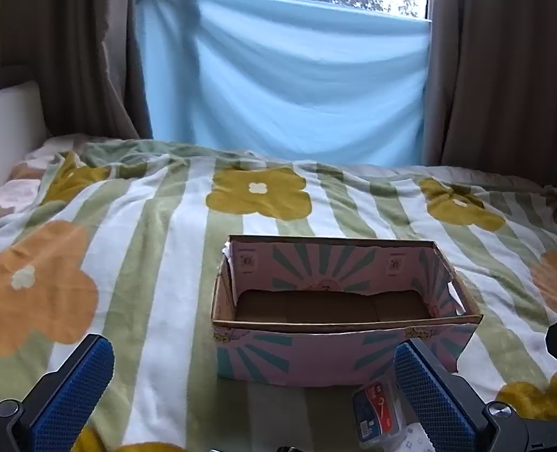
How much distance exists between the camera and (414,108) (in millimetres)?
1174

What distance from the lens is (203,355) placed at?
0.397 meters

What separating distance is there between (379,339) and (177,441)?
0.808ft

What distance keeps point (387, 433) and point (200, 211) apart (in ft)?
1.784

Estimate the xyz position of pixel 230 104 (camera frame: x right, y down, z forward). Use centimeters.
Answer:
(-17.1, -45.1, 116.6)

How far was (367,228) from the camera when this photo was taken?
0.713m

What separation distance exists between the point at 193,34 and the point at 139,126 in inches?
15.48

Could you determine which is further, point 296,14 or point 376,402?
point 296,14

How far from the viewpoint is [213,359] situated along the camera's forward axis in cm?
39.4

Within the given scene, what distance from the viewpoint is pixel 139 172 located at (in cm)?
79.5

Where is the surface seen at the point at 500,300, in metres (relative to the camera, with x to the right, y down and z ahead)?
(0.407, 0.128, 0.499)

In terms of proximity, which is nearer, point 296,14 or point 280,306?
point 280,306

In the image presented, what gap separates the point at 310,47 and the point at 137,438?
47.48 inches

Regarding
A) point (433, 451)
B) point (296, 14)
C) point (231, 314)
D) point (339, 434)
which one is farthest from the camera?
point (296, 14)

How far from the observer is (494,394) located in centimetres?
33.1

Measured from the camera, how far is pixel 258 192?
0.796 meters

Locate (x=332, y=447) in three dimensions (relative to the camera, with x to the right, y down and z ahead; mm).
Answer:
(65, 244, 308)

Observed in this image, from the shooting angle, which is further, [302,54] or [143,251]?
[302,54]

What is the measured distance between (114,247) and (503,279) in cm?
72.2

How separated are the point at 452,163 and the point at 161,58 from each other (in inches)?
44.78

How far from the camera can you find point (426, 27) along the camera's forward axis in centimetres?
101.3

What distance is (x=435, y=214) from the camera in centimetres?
78.1

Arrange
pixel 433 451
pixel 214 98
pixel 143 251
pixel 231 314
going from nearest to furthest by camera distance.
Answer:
pixel 433 451 → pixel 231 314 → pixel 143 251 → pixel 214 98
